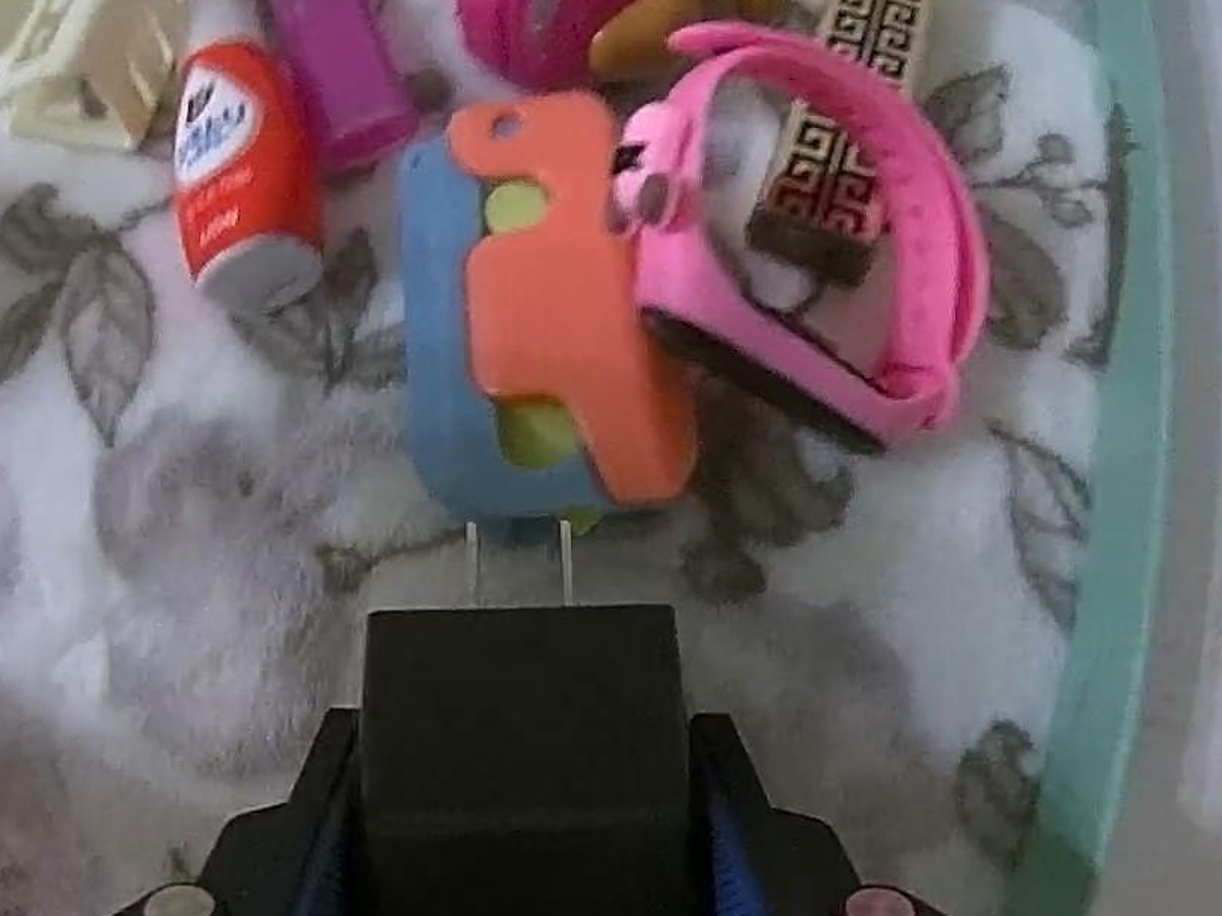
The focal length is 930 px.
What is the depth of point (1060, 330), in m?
0.143
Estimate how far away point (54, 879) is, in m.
0.139
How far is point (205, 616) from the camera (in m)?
0.148
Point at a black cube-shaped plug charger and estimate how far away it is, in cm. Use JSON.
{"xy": [529, 839], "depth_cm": 8.6}
